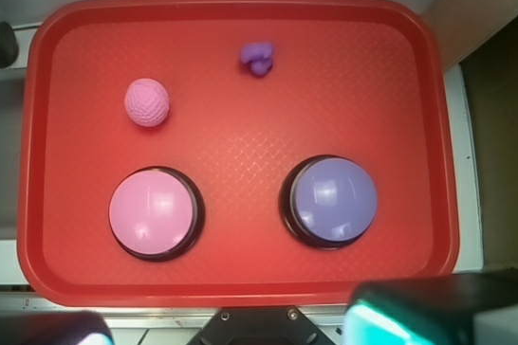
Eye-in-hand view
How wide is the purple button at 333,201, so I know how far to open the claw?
roughly 7.6 centimetres
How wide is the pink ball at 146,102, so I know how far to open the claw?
roughly 4.0 centimetres
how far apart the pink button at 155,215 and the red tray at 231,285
roughly 9.3 centimetres
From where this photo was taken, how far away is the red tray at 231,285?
roughly 28.6 centimetres
